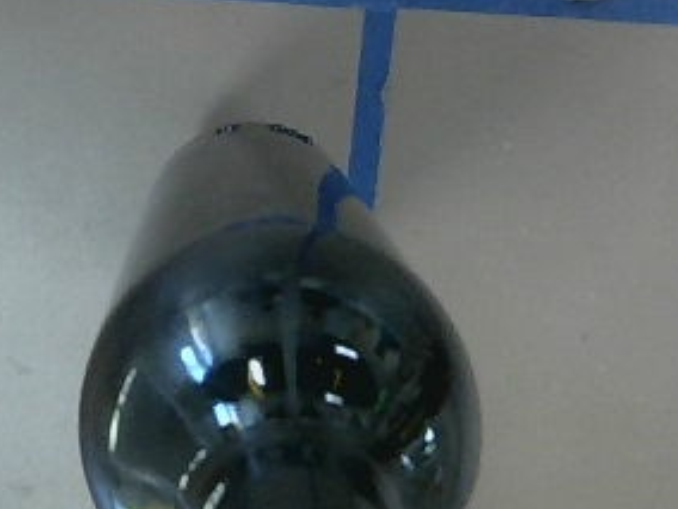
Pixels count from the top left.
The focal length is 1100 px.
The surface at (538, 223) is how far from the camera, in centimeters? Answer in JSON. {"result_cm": 36.8}
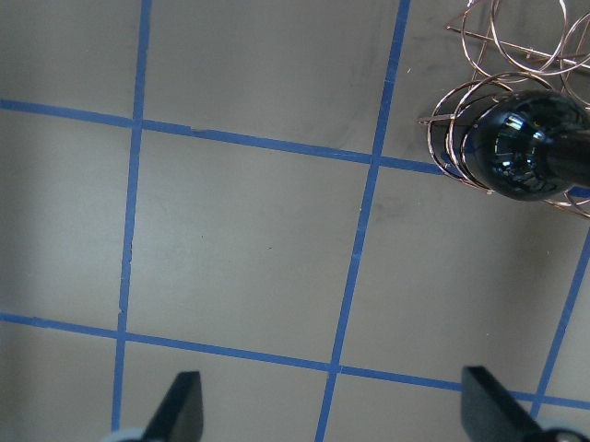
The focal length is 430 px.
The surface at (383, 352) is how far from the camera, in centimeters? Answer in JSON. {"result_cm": 47.9}
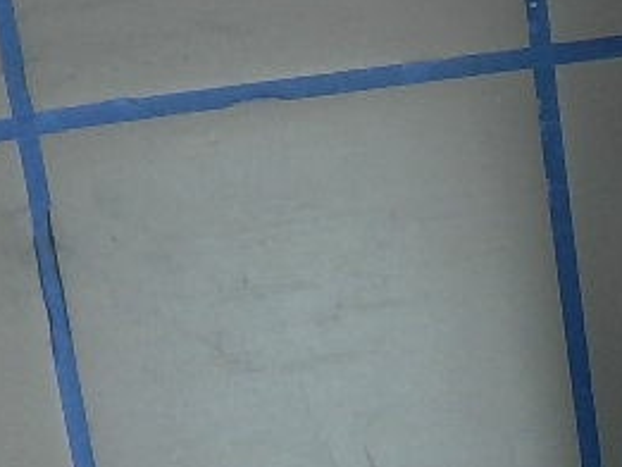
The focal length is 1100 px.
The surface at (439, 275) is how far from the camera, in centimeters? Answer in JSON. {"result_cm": 51.8}
